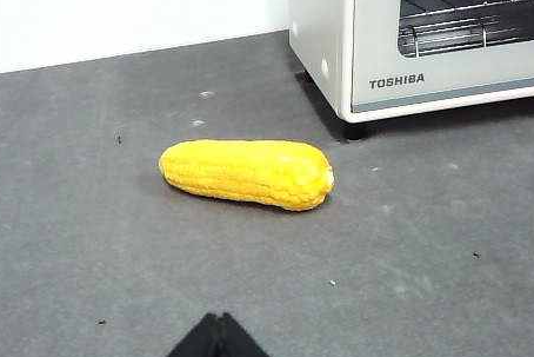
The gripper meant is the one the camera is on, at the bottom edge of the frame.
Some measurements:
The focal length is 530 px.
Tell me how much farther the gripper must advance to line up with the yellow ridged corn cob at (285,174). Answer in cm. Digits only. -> 22.7
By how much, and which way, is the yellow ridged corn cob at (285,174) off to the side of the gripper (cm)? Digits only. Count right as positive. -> 4.3
